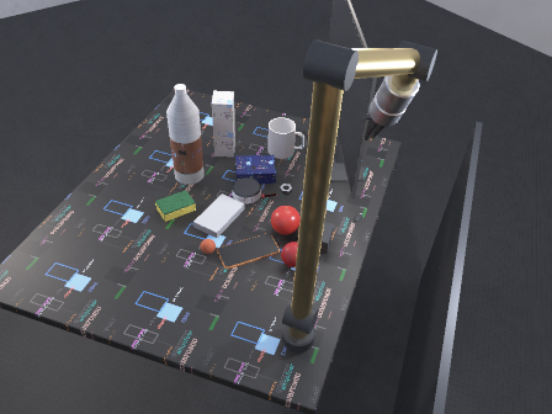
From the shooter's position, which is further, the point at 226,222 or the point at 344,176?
the point at 344,176

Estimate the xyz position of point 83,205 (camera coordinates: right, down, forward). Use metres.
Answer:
(-0.546, -0.006, 1.542)

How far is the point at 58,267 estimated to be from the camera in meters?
1.378

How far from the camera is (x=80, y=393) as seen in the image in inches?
73.35

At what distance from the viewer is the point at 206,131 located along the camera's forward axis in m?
1.815

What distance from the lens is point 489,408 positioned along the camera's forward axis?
1.844 meters

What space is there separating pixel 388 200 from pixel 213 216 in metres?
1.338

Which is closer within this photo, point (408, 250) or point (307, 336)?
point (307, 336)

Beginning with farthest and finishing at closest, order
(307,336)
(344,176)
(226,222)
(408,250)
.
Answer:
(408,250) > (344,176) > (226,222) > (307,336)

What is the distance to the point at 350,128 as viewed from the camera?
4.675 ft

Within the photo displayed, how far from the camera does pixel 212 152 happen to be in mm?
1735

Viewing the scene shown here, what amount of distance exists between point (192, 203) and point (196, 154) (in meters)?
0.149

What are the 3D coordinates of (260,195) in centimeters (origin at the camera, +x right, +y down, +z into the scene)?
(-4.5, -3.5, 158.2)

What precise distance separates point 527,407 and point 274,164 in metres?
1.265

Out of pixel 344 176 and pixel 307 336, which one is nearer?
pixel 307 336

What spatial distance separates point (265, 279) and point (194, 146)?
0.446m

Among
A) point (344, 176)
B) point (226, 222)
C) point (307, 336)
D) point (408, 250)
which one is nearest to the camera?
point (307, 336)

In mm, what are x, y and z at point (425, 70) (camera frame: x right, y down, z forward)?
(263, -240, 910)

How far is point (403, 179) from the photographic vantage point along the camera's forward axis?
8.948 feet

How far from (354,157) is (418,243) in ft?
3.793

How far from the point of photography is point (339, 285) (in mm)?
1360

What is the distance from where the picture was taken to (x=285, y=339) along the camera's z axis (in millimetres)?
1207

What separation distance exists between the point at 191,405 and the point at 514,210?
1.793 metres
